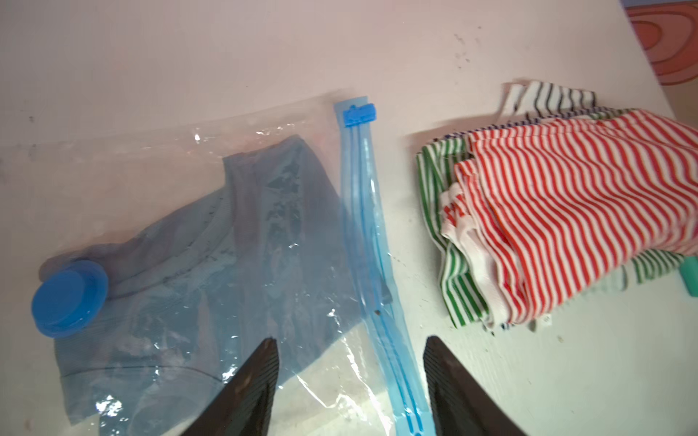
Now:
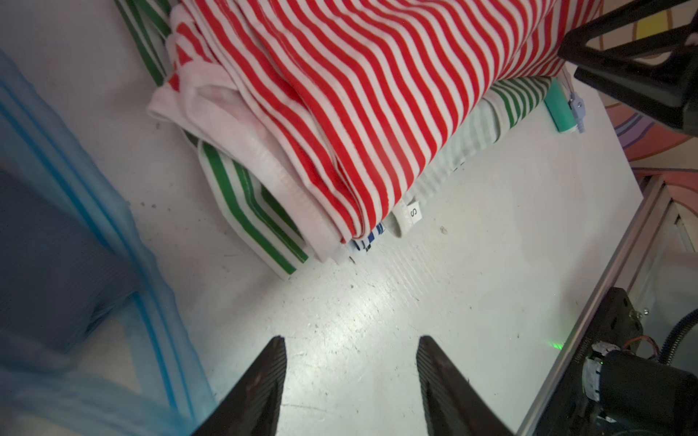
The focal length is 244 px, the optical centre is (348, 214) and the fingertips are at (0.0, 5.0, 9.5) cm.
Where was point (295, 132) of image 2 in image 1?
[505, 259]
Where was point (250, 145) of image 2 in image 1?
[479, 259]
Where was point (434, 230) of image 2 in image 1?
[553, 336]
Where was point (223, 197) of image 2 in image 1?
[448, 272]
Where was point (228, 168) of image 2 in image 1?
[457, 260]
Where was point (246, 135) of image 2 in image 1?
[479, 254]
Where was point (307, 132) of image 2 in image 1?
[511, 261]
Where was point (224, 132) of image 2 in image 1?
[472, 250]
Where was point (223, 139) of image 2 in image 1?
[470, 253]
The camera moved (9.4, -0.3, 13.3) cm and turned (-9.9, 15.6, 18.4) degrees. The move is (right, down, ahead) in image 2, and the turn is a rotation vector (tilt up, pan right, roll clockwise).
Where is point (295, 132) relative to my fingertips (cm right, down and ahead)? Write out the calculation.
Match in image 1: (505, 259)
Lens distortion: small
Without the rotation = (505, 259) rotated by (9.9, -15.6, -18.4) degrees = (423, 178)
Shift in x = 423 − 295 = 128 px
Pixels from centre = 423 − 348 = 75 px
Depth = (focal length × move right − pixels from centre × move ahead) / shift = (244 × 9.4 − 75 × 13.3) / 128 = (2293.6 − 997.5) / 128 = 1296.1 / 128 = 10.1 cm
Right of the camera ≈ -2.2 cm
Down from the camera ≈ -3.2 cm
Offset = (right, down, depth) − fingertips = (-2.2, -3.2, 10.1) − (0.0, 5.0, 9.5) = (-2.2, -8.2, 0.6) cm
Would the fingertips close on that exact spot? no
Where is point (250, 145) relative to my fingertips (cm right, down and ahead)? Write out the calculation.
Match in image 1: (479, 259)
Lens distortion: small
Without the rotation = (479, 259) rotated by (9.9, -15.6, -18.4) degrees = (403, 185)
Shift in x = 403 − 250 = 153 px
Pixels from centre = 403 − 348 = 55 px
Depth = (focal length × move right − pixels from centre × move ahead) / shift = (244 × 9.4 − 55 × 13.3) / 153 = (2293.6 − 731.5) / 153 = 1562.1 / 153 = 10.2 cm
Right of the camera ≈ -4.1 cm
Down from the camera ≈ -2.7 cm
Offset = (right, down, depth) − fingertips = (-4.1, -2.7, 10.2) − (0.0, 5.0, 9.5) = (-4.1, -7.7, 0.7) cm
Would the fingertips close on that exact spot? no
